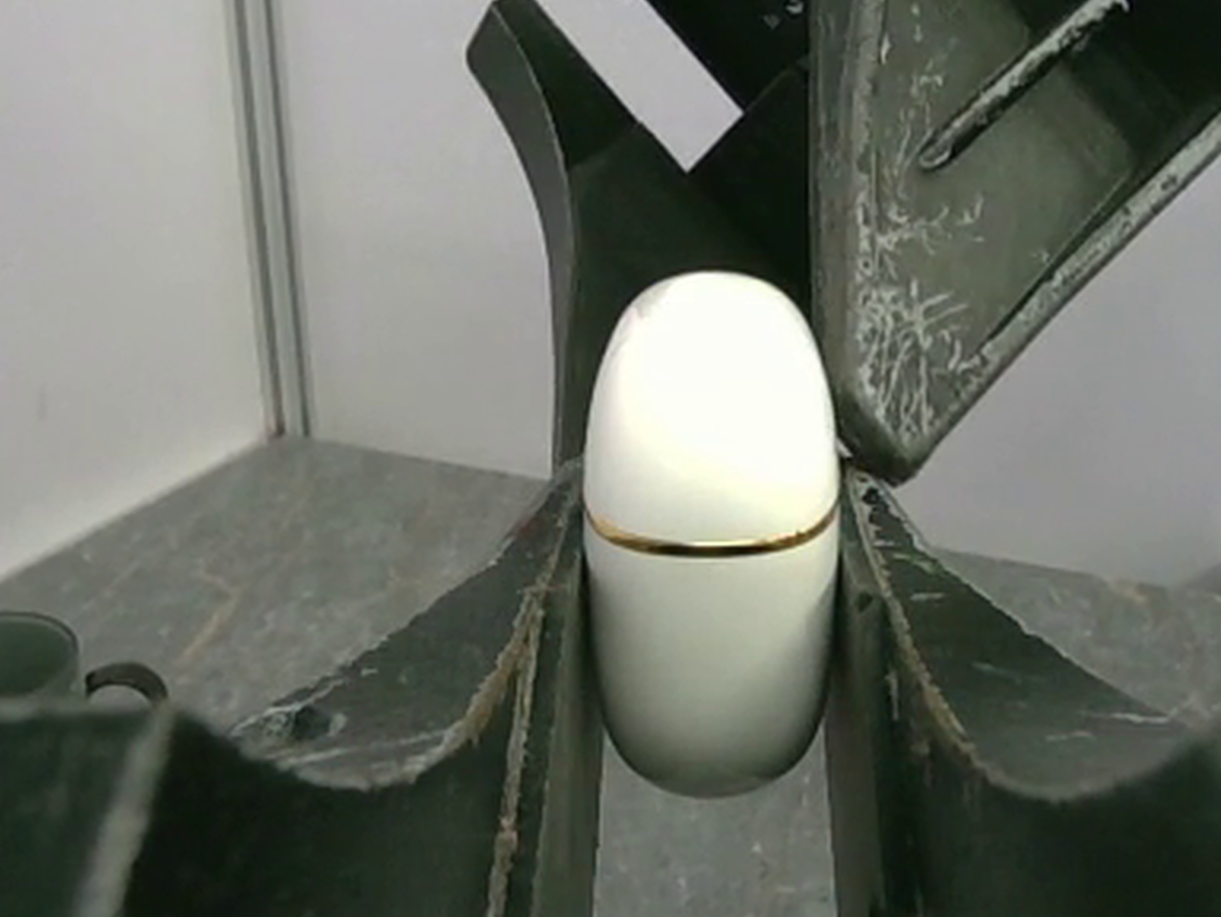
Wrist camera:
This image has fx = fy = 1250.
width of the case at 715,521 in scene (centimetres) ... 2
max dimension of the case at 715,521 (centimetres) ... 5
